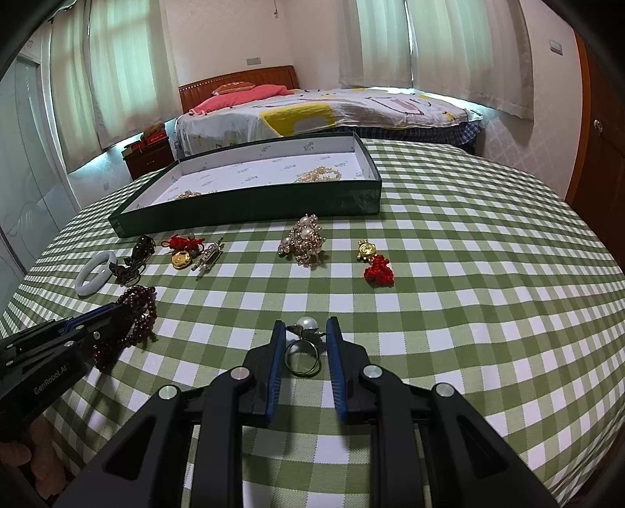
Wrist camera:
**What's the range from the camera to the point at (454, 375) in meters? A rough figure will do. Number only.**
0.10

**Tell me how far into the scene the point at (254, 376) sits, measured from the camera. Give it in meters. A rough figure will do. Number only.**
0.08

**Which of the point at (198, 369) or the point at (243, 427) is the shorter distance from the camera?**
point at (243, 427)

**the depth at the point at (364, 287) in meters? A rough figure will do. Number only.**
0.15

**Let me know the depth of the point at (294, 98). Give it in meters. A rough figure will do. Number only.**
0.96

